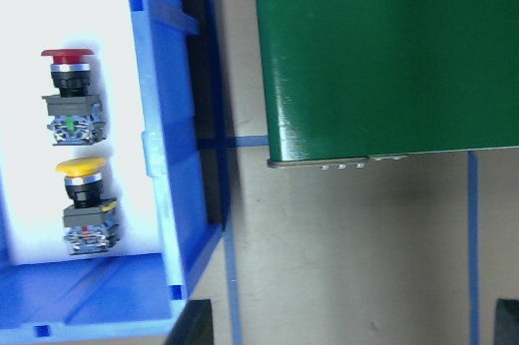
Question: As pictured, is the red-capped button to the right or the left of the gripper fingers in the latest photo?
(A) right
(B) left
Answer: B

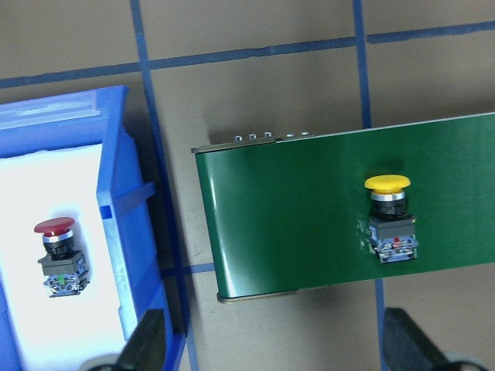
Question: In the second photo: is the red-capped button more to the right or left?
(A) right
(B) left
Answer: B

